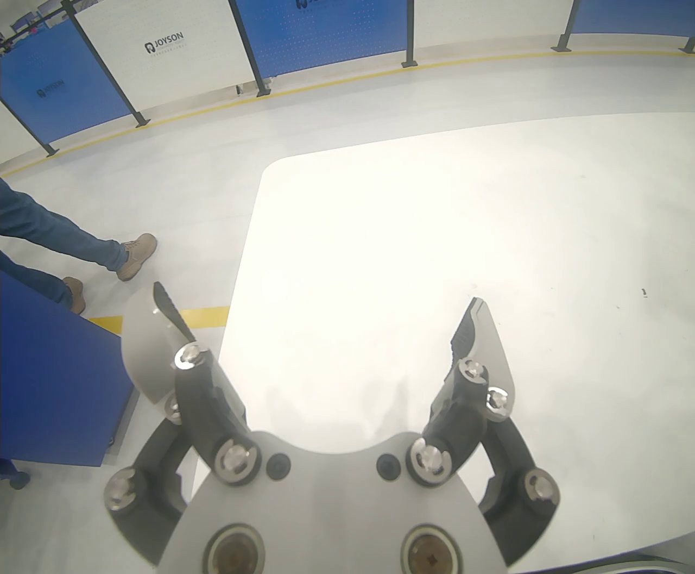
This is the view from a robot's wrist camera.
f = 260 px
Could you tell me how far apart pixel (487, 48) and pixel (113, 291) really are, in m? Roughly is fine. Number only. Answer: 3.64
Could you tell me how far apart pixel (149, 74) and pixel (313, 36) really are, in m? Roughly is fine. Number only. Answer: 1.77
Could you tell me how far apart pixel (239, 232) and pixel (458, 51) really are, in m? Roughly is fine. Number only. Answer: 2.71
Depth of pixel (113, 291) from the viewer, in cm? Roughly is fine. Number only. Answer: 140
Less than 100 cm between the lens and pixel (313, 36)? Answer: No.
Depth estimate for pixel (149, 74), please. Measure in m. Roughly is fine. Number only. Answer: 2.52
